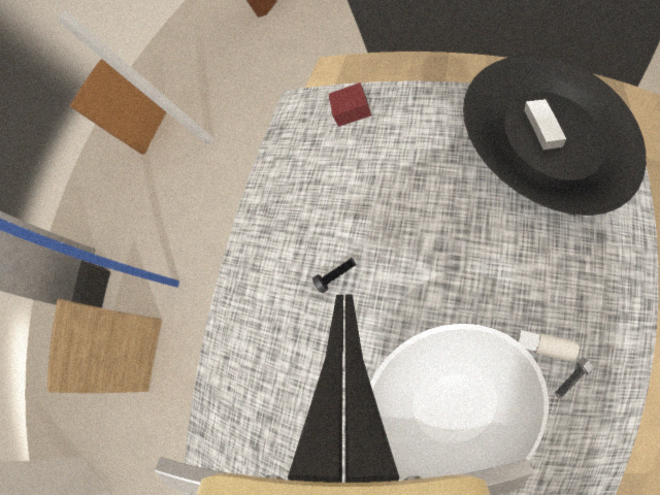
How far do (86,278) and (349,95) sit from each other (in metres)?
2.219

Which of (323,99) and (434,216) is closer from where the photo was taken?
(434,216)

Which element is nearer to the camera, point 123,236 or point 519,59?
point 519,59

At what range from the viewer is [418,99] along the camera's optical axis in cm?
26.8

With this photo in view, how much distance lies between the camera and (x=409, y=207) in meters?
0.241

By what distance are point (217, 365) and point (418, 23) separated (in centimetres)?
56.0

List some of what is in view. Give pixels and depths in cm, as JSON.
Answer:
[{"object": "bowl", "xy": [460, 401], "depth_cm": 18.1}, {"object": "plug", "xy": [549, 345], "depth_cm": 16.0}, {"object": "bolt", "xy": [332, 275], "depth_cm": 23.8}, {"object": "plate", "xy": [586, 120], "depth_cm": 19.4}, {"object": "block", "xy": [349, 104], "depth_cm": 27.4}]

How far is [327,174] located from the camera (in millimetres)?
280

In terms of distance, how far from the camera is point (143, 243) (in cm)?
173.2

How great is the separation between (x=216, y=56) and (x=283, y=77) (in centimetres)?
104.2

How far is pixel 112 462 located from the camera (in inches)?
54.98

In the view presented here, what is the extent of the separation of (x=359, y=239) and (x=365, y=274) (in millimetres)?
30

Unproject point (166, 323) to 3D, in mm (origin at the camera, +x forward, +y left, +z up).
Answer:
(1465, 893, -408)

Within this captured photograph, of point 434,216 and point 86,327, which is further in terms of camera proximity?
point 86,327

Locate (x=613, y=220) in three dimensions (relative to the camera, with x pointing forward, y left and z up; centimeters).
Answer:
(17.0, -22.8, 2.2)

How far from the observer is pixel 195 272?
4.832 feet

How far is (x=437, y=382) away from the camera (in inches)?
7.54

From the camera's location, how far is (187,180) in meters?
1.721
